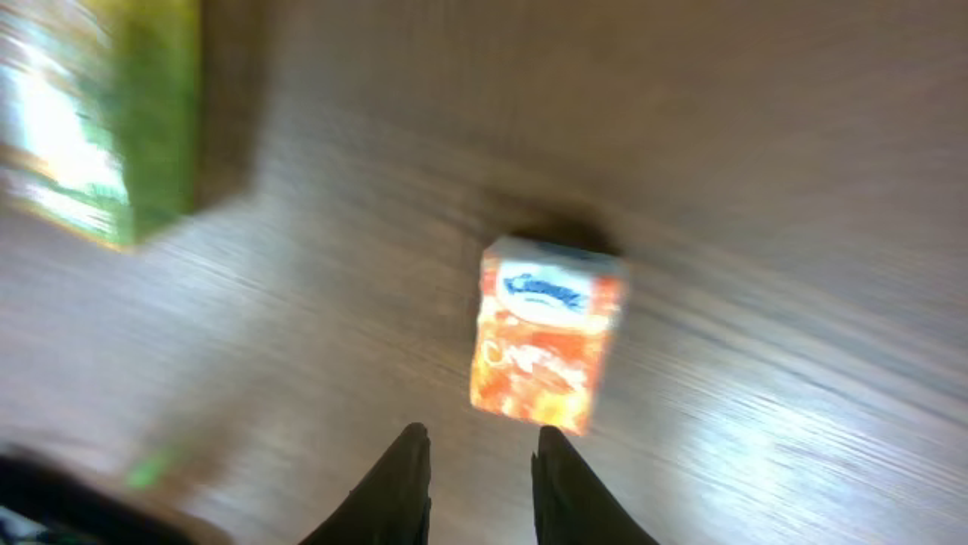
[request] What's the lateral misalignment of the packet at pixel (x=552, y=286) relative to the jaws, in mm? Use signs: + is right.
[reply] +23
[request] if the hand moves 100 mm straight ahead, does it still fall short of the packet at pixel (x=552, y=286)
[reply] nope
